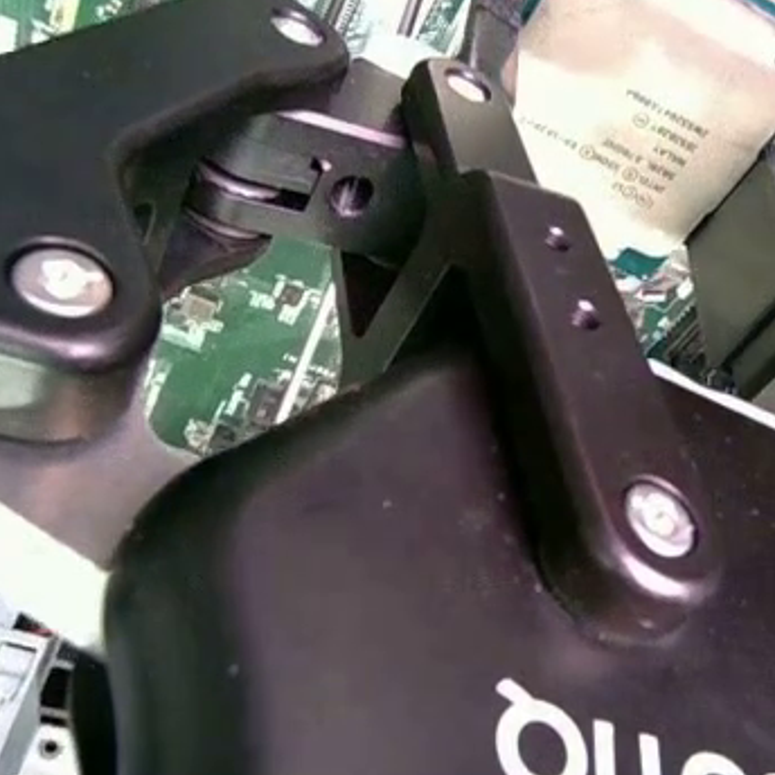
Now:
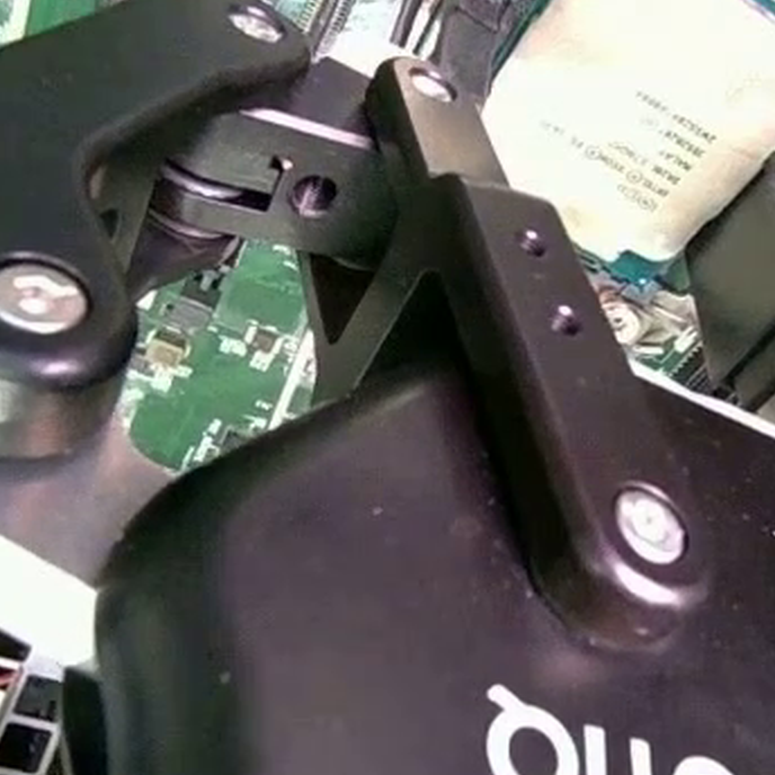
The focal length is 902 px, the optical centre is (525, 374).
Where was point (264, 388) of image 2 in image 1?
[291, 341]
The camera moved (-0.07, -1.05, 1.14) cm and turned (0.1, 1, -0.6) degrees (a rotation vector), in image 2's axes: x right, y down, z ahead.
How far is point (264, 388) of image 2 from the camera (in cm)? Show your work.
Same point in image 1: (291, 341)
Lens distortion: small
Corrected for the turn = (291, 341) rotated by (-0.1, -1, 0.6) degrees = (274, 340)
Disparity in y = 340 - 388 = -48 px
Pixels from centre = 340 - 374 = -34 px
Depth = (focal length * move down - pixels from centre * move ahead) / disparity = (902 * (-1.05) - (-34) * 1.14) / (-48) = (-947.1 - (-38.76)) / (-48) = -908.34 / (-48) = 18.9 cm
